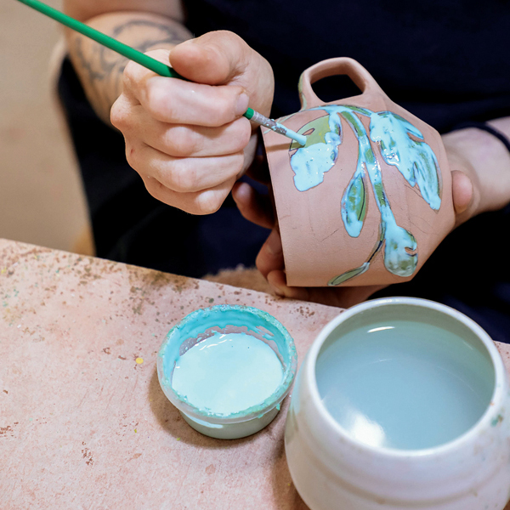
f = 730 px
From the small ceramic dish at pixel (227,326), how far is the ceramic mug at pixel (358,185) in inches?
approx. 3.8 in

How far is pixel (196,82) away from pixel (4,417) in inches?
approx. 7.2 in

What's the range from the camera to the small ceramic dish at pixel (227,326) in inches?
approx. 14.6 in

